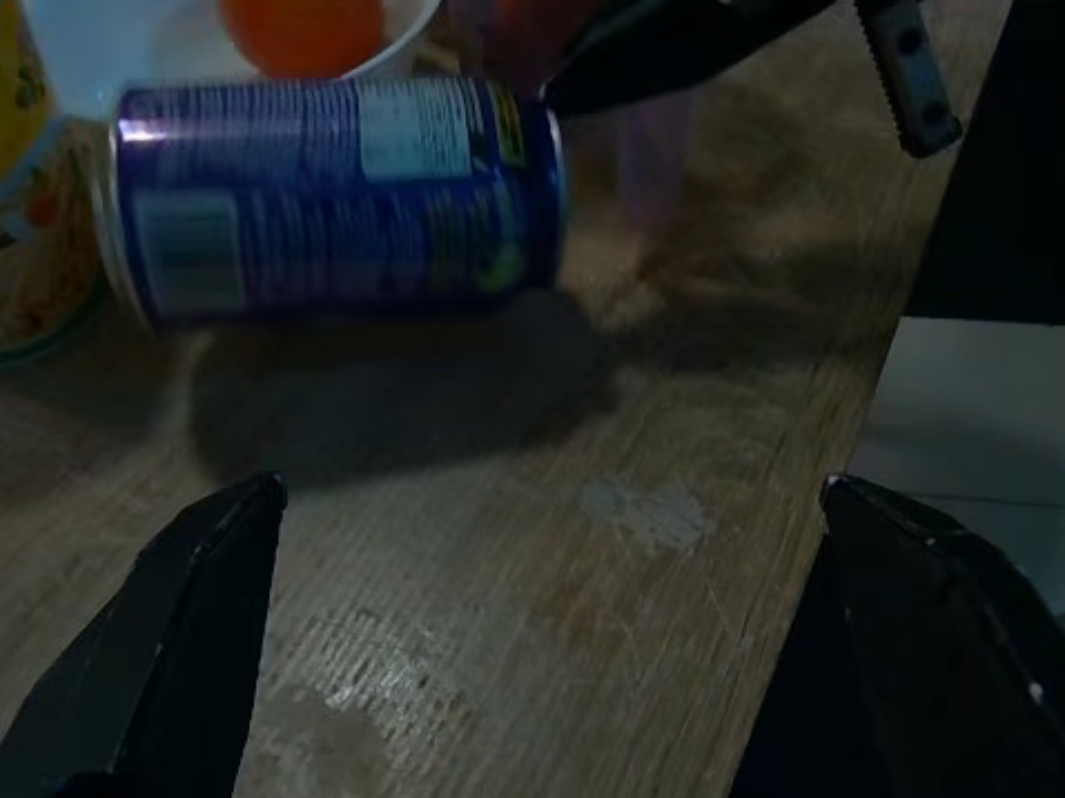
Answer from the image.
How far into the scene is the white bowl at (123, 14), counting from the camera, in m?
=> 0.362
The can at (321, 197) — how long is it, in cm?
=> 11.7
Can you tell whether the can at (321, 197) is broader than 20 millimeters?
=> yes
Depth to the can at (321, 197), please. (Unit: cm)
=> 22.1
